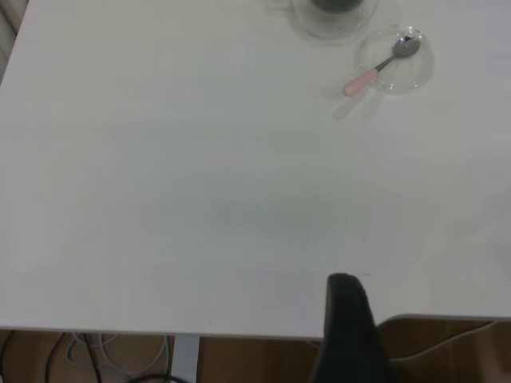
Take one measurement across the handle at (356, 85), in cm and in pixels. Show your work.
True size ≈ 5.0 cm
Edge pixels: (344, 94), (378, 71)
Size in pixels = √((378 - 344)² + (94 - 71)²) = 41 px
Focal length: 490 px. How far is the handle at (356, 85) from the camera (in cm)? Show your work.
Distance = focal length · true size / size in pixels = 490 · 5.0 / 41 = 59.8 cm
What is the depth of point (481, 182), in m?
0.508
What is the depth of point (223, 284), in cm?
46.6
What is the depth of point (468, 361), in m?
1.153
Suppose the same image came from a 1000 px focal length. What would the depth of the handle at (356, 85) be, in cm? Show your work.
Distance = focal length · true size / size in pixels = 1000 · 5.0 / 41 = 122.0 cm
